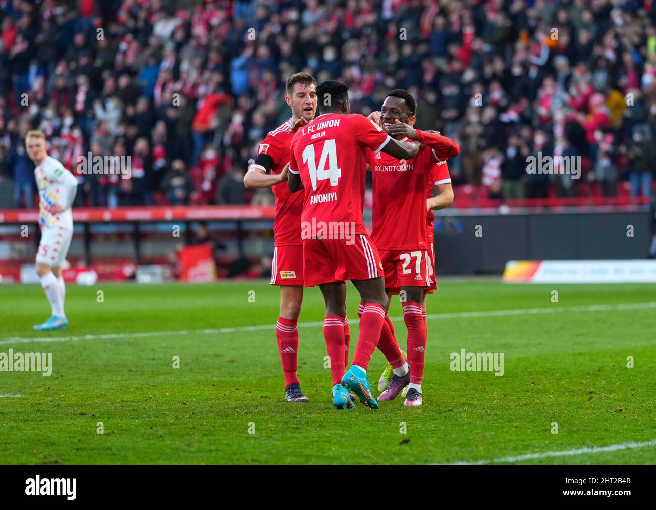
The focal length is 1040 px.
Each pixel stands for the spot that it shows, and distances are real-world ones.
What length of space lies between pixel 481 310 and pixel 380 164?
7998 millimetres

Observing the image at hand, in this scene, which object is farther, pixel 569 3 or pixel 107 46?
pixel 107 46

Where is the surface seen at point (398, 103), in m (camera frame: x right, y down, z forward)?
(0.48, -1.02, 7.05)

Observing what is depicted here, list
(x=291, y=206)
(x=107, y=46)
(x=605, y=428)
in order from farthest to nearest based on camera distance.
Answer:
(x=107, y=46) > (x=291, y=206) > (x=605, y=428)

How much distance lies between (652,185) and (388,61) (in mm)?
7233

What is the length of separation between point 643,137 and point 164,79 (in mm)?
12892

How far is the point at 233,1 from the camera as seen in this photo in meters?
29.8

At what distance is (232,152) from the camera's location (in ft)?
80.7

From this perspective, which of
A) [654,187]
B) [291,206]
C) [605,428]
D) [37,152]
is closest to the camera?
[605,428]

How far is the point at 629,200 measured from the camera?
69.1ft

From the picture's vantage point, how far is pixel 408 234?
23.7 ft

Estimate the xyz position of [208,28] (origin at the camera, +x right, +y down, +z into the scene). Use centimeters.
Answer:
(-335, -632, 2905)

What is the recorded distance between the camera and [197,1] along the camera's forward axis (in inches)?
1235

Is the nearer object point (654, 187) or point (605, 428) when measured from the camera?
point (605, 428)

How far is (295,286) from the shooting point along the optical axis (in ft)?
23.7

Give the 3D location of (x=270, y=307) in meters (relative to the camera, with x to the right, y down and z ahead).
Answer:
(-0.90, 0.81, 16.20)

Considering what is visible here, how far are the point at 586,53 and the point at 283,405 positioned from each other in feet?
56.7

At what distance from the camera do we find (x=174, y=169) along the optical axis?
24.8m

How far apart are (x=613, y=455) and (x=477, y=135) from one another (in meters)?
17.4

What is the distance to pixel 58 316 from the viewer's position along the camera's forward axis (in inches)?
509

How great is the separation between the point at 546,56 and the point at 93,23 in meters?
14.5

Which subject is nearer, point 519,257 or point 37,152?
point 37,152

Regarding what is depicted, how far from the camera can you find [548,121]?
21656mm
